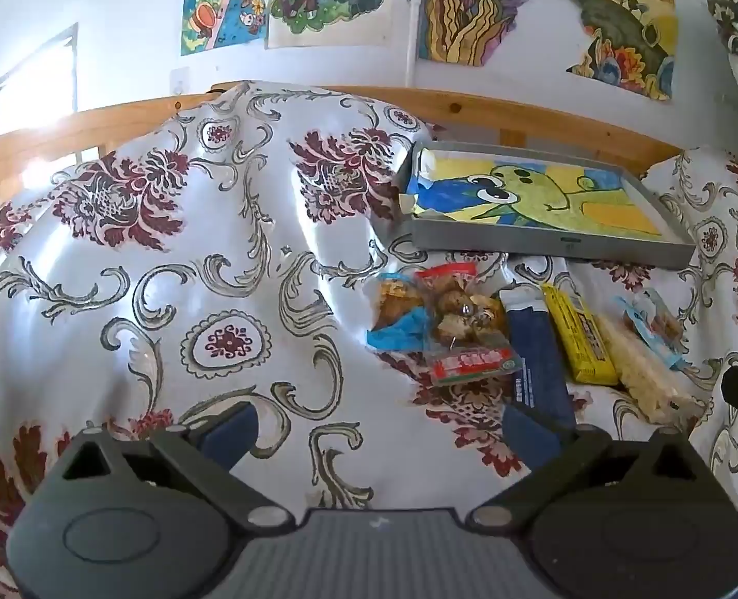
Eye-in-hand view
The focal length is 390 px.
Taking depth into account, the pale rice bar at (641, 367) and the point at (162, 247) are 41.0 cm apart.
For the point at (381, 225) versus the yellow bar at (582, 339), the deeper object is the point at (381, 225).
From where the picture was taken, the grey tray at (548, 246) is about 35.9 cm away.
Taking depth into account, the dark blue bar at (535, 357) and the yellow bar at (582, 339) are 5.5 cm apart.
The light blue cookie pack at (654, 323) has a depth from the camera of 27.3 cm.
Measured from the camera, the red label at (474, 365) is 26.5 cm away.
